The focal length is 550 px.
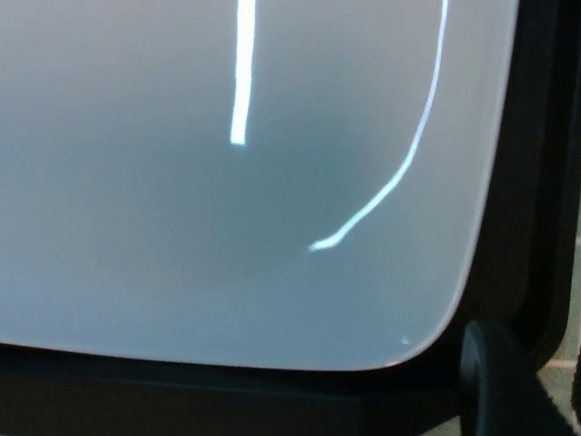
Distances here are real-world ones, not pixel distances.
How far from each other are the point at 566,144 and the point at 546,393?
12.0 cm

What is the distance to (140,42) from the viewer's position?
202 millimetres

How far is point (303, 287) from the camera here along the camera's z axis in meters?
0.195

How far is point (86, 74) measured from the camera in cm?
20.5

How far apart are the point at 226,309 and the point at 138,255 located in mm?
38

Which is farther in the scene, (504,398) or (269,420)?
(269,420)

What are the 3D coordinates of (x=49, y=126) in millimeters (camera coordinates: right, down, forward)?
(-88, -33, 208)

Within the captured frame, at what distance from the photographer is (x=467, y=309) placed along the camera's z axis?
7.57 inches

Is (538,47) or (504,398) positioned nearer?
(504,398)

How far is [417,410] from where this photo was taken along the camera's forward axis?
17.7 cm

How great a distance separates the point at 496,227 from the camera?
7.44 inches

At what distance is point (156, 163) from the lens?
0.668 feet

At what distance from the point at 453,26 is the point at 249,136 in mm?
79

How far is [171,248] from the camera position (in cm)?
20.4

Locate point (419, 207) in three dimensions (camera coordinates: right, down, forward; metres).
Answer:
(0.044, -0.004, 0.184)

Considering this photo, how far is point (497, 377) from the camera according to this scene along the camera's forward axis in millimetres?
91

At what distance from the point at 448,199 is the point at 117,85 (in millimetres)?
125

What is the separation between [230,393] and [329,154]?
8.8 cm

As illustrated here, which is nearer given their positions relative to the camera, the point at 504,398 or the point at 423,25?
the point at 504,398

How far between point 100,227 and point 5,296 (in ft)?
0.145

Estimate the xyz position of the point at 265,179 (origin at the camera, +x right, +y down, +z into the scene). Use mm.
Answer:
(-9, -14, 198)
